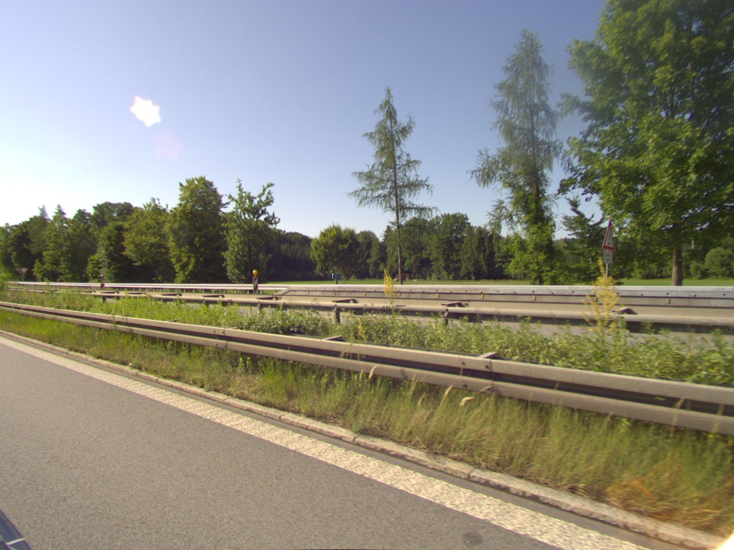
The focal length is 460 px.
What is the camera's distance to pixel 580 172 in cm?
1822

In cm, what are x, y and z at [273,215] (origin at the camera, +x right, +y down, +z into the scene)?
(-682, -422, 3279)

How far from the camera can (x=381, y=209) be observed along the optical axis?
80.8 feet

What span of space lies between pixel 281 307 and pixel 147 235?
43.7 m

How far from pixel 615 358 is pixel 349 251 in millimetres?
24954

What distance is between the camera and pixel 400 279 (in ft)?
82.6

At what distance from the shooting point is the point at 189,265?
119 ft

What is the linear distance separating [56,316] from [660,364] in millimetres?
12901

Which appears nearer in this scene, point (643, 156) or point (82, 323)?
point (82, 323)

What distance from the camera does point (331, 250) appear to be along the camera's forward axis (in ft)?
95.5

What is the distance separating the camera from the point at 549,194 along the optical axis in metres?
19.5

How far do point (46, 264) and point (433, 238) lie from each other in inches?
3099

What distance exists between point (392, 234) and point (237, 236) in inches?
504

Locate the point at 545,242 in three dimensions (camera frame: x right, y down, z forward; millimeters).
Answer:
(7276, -1315, 19223)

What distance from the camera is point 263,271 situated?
1311 inches

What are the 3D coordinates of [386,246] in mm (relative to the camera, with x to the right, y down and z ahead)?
(1030, -1445, 24351)

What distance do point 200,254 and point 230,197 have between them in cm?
702

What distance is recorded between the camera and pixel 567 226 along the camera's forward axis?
21929mm

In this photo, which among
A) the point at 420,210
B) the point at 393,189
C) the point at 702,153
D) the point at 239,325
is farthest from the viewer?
the point at 393,189

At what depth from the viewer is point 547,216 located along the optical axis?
19773 millimetres

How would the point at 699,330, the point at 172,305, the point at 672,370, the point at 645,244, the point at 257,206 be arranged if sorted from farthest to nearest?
the point at 257,206
the point at 645,244
the point at 172,305
the point at 699,330
the point at 672,370

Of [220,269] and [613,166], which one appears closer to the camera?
[613,166]
